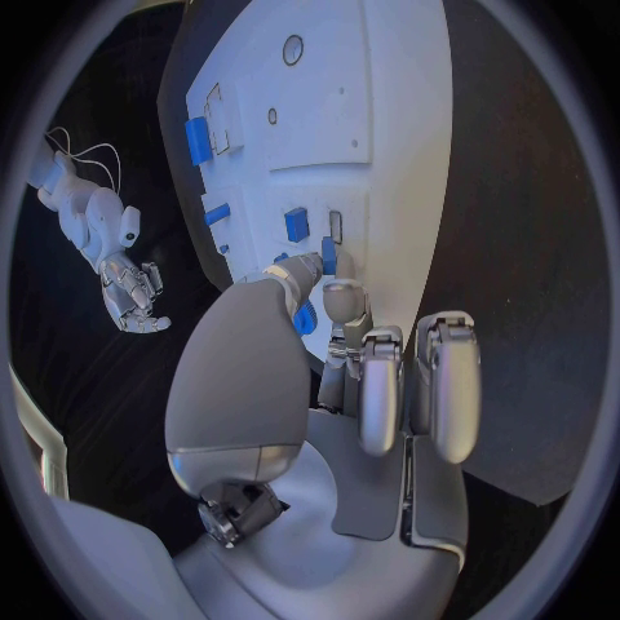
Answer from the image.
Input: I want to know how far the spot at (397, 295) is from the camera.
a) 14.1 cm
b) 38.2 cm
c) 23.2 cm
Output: a)
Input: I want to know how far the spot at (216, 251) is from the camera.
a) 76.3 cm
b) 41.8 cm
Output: b)
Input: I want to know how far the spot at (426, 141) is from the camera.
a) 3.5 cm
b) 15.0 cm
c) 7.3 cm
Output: c)
